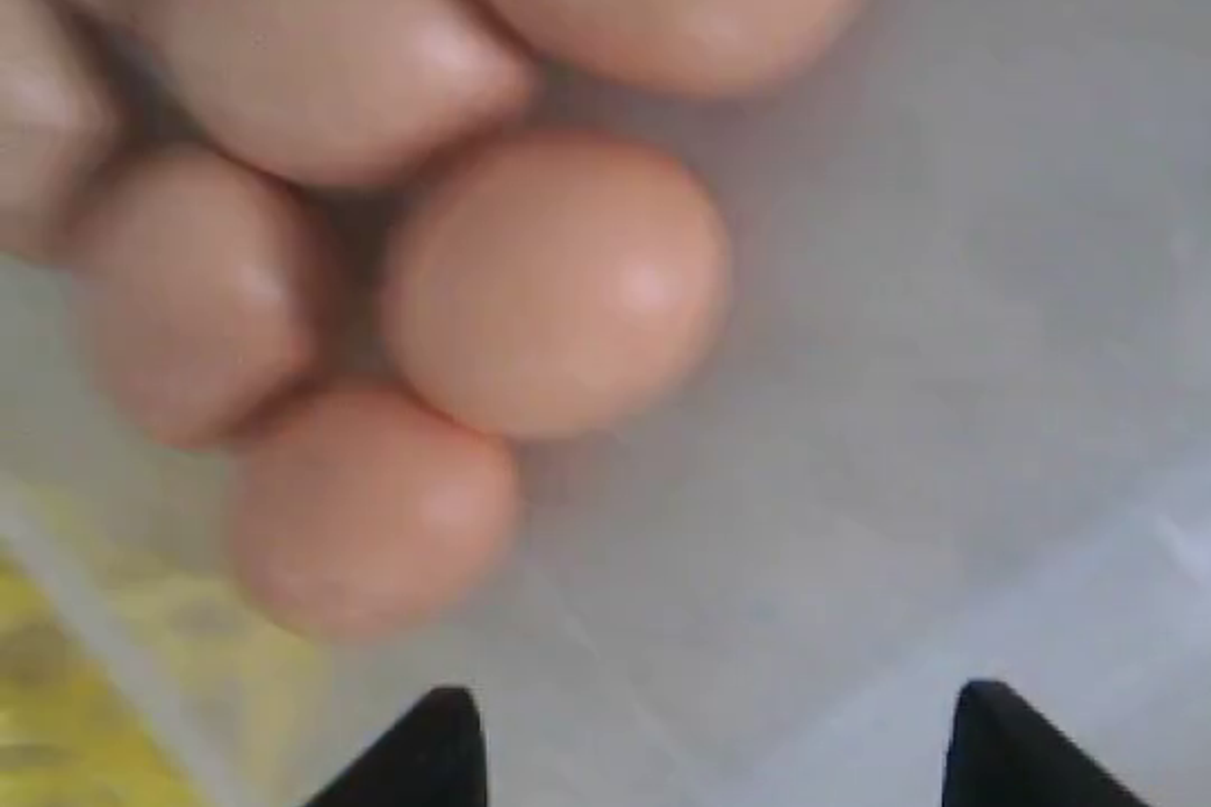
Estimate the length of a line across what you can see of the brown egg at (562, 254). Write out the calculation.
Actual size ≈ 4.8 cm
Edges: (526, 437), (586, 136)
Apparent size = √((586 − 526)² + (437 − 136)²) = 307 px
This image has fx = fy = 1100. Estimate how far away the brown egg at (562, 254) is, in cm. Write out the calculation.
Depth = focal length × actual size / apparent size = 1100 × 4.8 / 307 = 17.2 cm
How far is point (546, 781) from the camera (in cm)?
24.3
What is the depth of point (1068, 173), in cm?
18.3
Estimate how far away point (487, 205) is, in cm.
16.9
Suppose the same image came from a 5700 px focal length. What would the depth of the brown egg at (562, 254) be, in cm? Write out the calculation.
Depth = focal length × actual size / apparent size = 5700 × 4.8 / 307 = 89.1 cm
